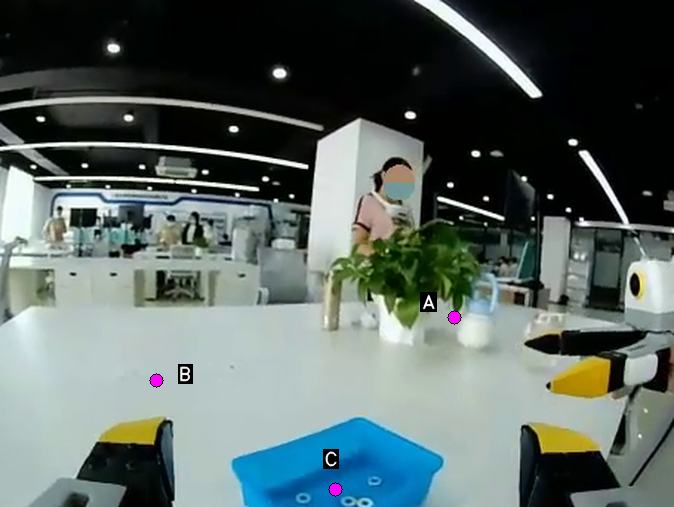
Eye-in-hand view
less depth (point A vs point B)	Point B.
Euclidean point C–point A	102cm.
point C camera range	25cm.
